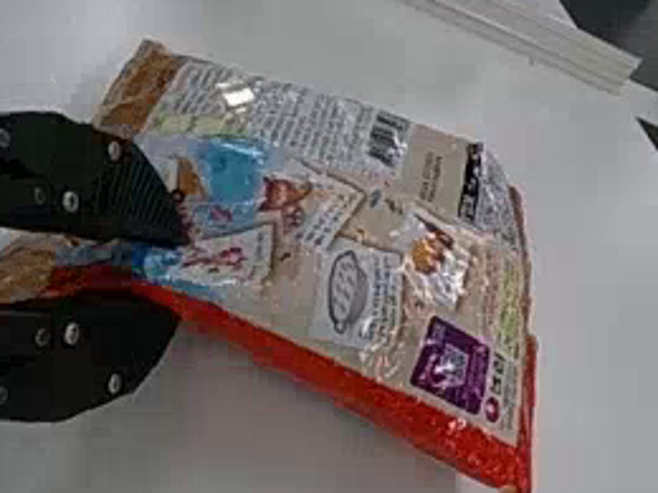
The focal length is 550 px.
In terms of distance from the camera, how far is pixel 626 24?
15.020ft

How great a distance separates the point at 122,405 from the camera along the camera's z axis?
18.9 centimetres

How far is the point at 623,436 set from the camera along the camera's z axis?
271 millimetres

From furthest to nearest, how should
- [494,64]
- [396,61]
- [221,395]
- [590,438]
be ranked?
[494,64]
[396,61]
[590,438]
[221,395]

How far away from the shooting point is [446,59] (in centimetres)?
50.7

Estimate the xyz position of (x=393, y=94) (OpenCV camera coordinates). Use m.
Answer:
(0.049, -0.115, 0.420)

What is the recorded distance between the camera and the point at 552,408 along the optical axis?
0.869ft

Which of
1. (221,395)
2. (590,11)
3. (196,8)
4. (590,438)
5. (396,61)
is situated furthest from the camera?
(590,11)

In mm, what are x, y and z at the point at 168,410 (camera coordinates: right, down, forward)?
(-57, 58, 195)

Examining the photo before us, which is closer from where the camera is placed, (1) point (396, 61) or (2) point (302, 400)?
(2) point (302, 400)

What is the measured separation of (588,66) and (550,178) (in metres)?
0.272

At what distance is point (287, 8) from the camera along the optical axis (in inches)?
17.59

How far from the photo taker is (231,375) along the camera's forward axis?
8.36 inches

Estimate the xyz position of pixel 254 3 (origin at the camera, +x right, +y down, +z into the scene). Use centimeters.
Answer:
(-5.7, -18.7, 43.1)

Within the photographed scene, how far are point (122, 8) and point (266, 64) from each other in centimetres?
9.5

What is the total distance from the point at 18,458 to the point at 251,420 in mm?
74

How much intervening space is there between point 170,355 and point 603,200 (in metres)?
0.372

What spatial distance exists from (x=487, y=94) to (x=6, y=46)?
1.205ft

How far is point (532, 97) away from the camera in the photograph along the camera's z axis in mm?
530

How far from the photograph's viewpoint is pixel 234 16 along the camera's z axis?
1.336 feet

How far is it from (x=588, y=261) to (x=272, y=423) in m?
0.263

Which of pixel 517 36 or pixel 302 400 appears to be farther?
pixel 517 36
